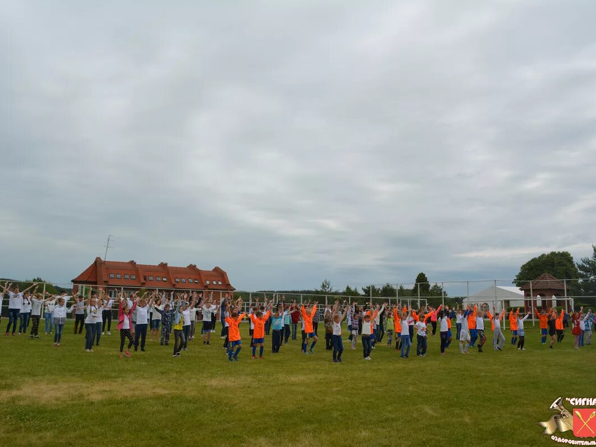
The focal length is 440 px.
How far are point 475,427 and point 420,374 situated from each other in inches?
217

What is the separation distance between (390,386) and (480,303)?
20.5 meters

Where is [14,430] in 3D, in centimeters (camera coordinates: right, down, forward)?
(-487, 356, 771)

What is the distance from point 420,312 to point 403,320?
109 cm

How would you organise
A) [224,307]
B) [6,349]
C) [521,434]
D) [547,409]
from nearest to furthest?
[521,434], [547,409], [6,349], [224,307]

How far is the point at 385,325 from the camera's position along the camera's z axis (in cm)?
2593

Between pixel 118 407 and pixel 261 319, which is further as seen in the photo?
pixel 261 319

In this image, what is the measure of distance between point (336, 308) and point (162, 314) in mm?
7371

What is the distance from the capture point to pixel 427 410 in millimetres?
9461

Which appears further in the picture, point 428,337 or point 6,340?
point 428,337

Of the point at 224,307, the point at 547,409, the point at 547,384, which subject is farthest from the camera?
the point at 224,307

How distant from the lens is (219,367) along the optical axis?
14327mm

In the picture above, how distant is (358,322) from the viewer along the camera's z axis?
2345 cm

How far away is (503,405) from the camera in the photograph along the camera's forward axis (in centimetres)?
998

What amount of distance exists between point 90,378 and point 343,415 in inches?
268

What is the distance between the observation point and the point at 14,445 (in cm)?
707

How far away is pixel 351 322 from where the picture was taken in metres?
21.8

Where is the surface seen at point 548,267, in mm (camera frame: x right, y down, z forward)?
(43575, 7781, 76559)

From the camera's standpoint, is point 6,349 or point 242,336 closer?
point 6,349

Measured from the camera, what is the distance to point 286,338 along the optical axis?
23.3m

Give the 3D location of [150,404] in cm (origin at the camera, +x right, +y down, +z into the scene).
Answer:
(-312, 384, 948)

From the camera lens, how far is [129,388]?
10766 mm

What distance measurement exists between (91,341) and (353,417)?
11.2 meters
